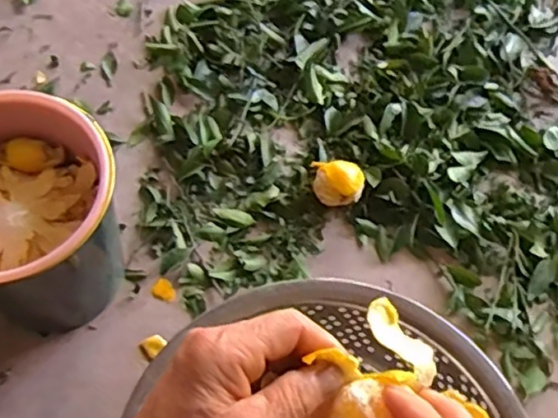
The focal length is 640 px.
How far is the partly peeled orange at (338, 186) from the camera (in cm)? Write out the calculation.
Edges: (312, 183), (365, 183)
Physical size ≈ 7.4 cm
Size in the image = 365 - 312 = 53 px
Depth = focal length * physical size / size in the image = 640 * 7.4 / 53 = 89.4 cm
